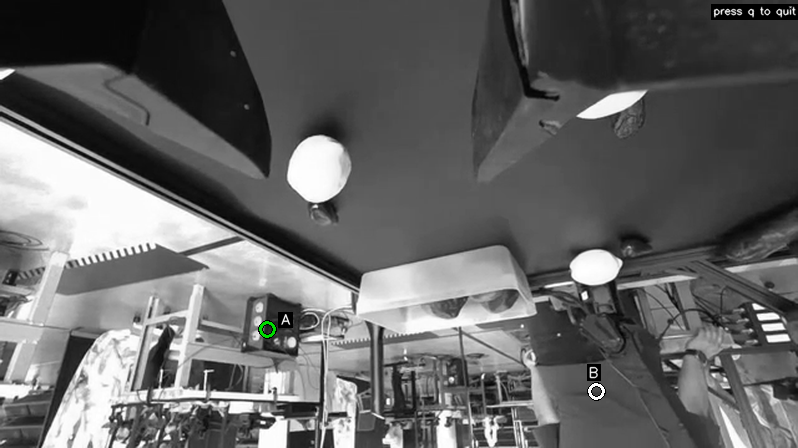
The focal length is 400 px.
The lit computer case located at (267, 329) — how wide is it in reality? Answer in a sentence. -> The estimated width of the lit computer case located at (267, 329) is 0.50 m.
